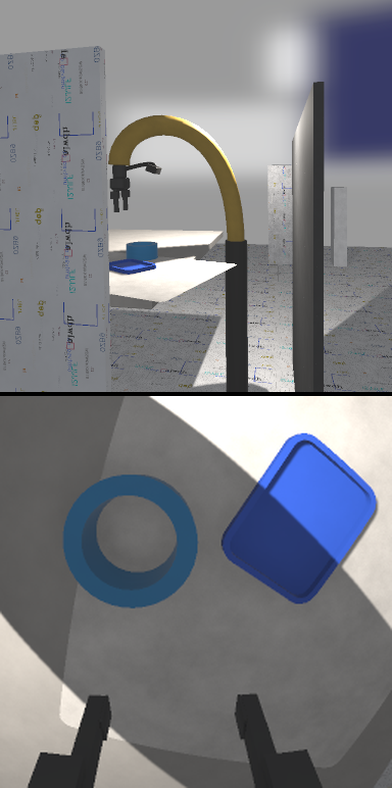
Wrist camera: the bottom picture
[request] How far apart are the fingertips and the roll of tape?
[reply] 14.8 cm
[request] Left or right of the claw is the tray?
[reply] right
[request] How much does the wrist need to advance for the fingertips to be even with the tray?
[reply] 15.8 cm
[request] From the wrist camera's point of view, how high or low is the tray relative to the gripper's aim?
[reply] 7.0 cm up
